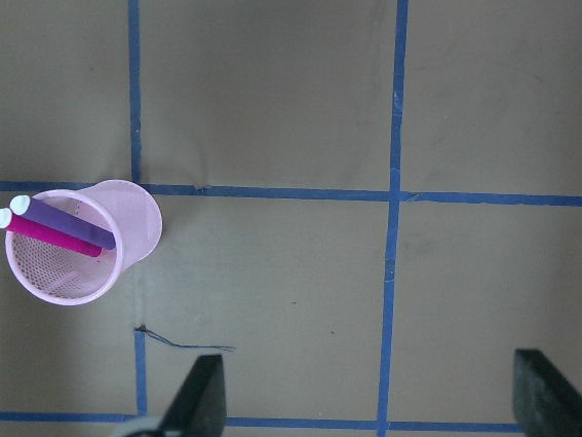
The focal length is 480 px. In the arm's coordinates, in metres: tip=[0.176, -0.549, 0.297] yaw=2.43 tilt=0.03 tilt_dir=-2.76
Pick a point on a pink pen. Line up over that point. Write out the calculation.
Pink pen: at (14, 223)
Spot straight below the gripper: (339, 225)
Offset right in the picture ≈ -0.236 m
Offset up in the picture ≈ 0.025 m
Picture right, in the arm's axes = (cos(yaw), sin(yaw)) = (cos(2.43), sin(2.43)) = (-0.757, 0.653)
Picture up, in the arm's axes = (-sin(yaw), cos(yaw)) = (-0.653, -0.757)
Move = offset right * picture right + offset up * picture up = -0.236 * (-0.757, 0.653) + 0.025 * (-0.653, -0.757) = (0.162, -0.173) m
Target = tip + move = (0.176, -0.549) + (0.162, -0.173) = (0.338, -0.722) m
Length of the move = sqrt(0.162^2 + (-0.173)^2) = 0.237 m
Lined up already (within 0.02 m)? 0.237 >= 0.02, so no
